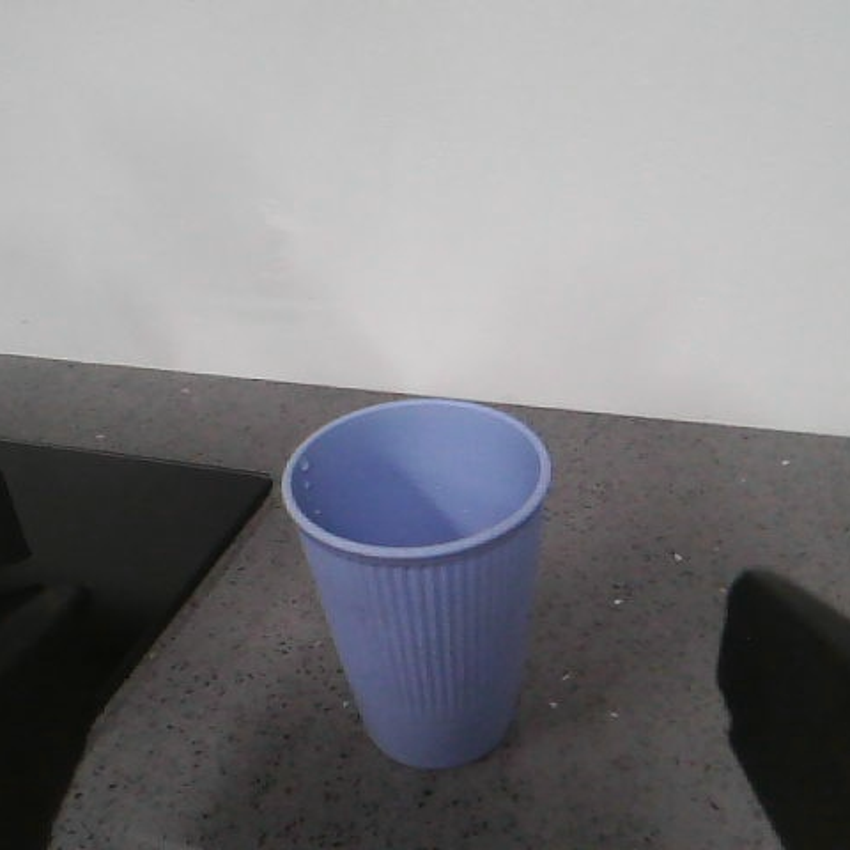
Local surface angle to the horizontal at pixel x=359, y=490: 75 deg
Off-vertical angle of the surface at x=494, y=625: 7 deg
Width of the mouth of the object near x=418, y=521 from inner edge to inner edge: 7.7 cm
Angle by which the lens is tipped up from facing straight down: 58 deg
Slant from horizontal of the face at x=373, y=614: 84 deg
